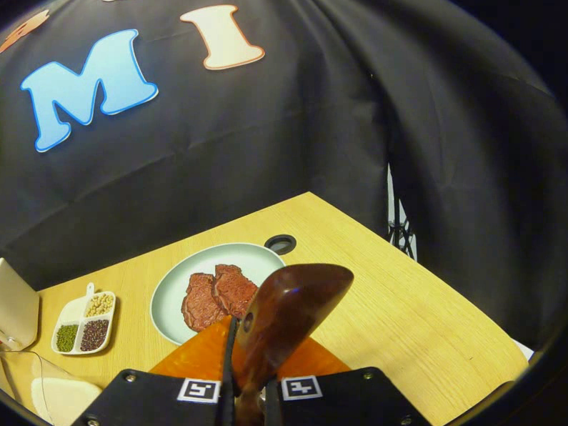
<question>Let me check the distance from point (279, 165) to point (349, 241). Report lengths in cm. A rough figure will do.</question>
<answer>Around 32 centimeters.</answer>
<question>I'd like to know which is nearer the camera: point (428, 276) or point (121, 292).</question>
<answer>Point (428, 276) is closer to the camera.</answer>
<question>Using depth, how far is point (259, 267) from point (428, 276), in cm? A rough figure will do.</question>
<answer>It comes to 23 centimeters.</answer>
